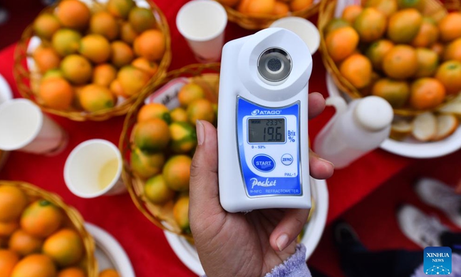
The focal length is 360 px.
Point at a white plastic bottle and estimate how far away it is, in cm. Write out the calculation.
Position in the image: (354, 129)
Endpoints: (320, 156), (388, 103)
Size in the image = √((388 − 320)² + (156 − 103)²) = 86 px
Real size ≈ 10.6 cm
Distance from the camera = focal length × real size / size in the image = 360 × 10.6 / 86 = 44.4 cm
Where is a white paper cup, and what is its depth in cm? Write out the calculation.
Position in the image: (93, 169)
Endpoints: (64, 175), (121, 164)
Size in the image = √((121 − 64)² + (175 − 164)²) = 58 px
Real size ≈ 7.7 cm
Distance from the camera = focal length × real size / size in the image = 360 × 7.7 / 58 = 47.8 cm
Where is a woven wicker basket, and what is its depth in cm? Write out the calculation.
Position in the image: (125, 143)
Endpoints: (141, 210), (184, 67)
Size in the image = √((184 − 141)² + (210 − 67)²) = 149 px
Real size ≈ 20.3 cm
Distance from the camera = focal length × real size / size in the image = 360 × 20.3 / 149 = 49.0 cm
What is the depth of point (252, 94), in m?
0.370
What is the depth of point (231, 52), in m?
0.363
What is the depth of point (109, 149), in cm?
48.8
